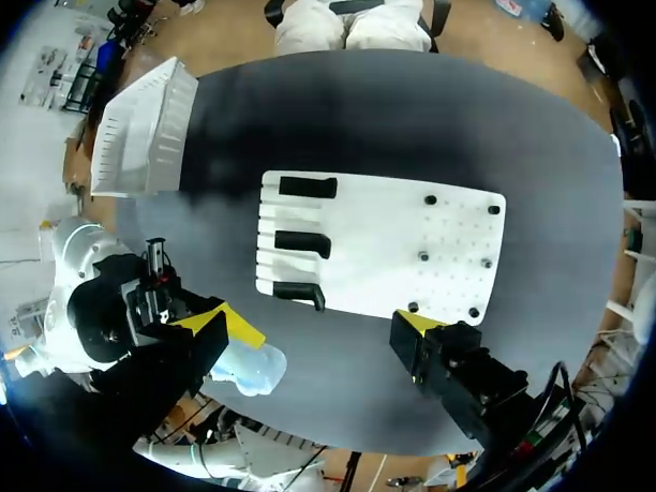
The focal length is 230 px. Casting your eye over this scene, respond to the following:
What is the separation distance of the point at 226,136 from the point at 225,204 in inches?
4.00

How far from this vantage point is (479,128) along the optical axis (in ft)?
0.654

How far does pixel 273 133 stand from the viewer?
0.860 ft

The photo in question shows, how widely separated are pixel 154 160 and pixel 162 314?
24.6 cm

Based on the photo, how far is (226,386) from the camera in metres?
0.358

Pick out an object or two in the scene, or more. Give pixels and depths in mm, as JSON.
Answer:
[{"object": "board", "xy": [377, 254], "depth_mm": 246}, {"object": "case", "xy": [251, 368], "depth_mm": 113}]

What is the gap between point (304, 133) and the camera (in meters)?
0.253

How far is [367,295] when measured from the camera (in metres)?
0.255

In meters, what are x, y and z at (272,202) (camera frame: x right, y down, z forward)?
(-0.067, -0.053, 0.267)

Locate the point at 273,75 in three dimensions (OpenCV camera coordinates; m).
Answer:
(-0.074, -0.243, 0.250)

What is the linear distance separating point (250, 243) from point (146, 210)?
27.6 cm

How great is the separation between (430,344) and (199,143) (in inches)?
15.08

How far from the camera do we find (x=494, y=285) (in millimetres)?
221

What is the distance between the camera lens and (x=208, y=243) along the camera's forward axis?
0.310m

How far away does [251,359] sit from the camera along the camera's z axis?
0.114 metres

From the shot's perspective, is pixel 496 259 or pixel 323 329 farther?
pixel 323 329

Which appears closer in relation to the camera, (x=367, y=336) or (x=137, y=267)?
(x=137, y=267)
